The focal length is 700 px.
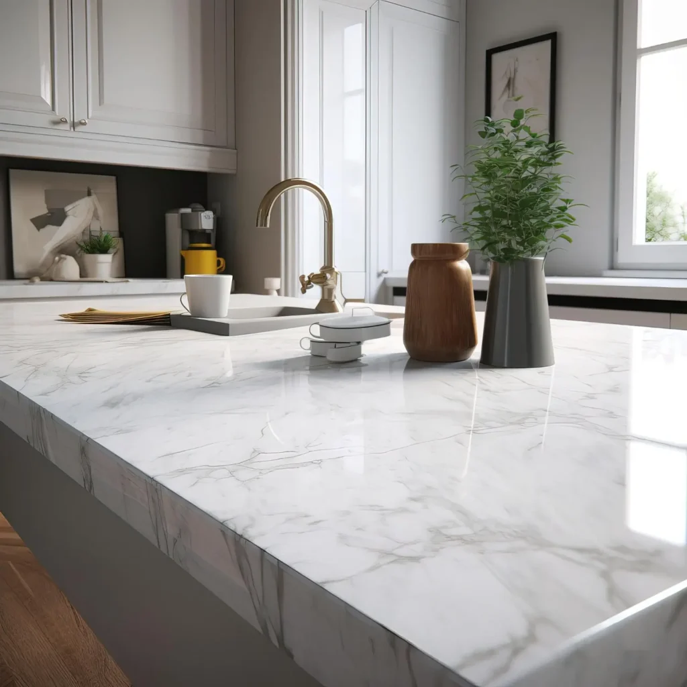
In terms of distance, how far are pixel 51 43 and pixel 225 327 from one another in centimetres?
217

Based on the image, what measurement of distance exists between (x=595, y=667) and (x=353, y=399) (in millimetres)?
419

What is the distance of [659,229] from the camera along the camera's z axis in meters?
3.08

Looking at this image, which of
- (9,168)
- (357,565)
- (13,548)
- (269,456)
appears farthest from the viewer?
(9,168)

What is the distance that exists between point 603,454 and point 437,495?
0.15 m

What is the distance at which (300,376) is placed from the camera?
79 cm

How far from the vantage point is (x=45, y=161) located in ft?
10.4

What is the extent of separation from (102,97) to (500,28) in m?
2.00

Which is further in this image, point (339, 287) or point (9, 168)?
point (9, 168)

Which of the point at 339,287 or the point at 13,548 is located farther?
the point at 13,548

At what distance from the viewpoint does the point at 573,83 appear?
3.26 metres

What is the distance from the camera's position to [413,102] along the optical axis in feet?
11.4

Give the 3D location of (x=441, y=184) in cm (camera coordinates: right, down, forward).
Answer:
(51, -83, 363)

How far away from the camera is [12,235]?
10.1 feet

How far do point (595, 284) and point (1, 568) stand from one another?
2.19 metres

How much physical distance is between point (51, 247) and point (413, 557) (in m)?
3.19

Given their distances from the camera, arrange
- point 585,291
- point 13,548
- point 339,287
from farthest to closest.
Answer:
point 585,291 → point 13,548 → point 339,287

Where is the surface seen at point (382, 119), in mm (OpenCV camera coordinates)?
(184, -1068, 3330)

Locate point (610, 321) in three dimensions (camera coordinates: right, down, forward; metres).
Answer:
(0.96, -0.08, 2.51)

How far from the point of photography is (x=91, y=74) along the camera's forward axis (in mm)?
2850

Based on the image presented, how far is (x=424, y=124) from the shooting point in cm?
353

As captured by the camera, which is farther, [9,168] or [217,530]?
[9,168]

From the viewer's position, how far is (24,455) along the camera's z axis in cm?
123
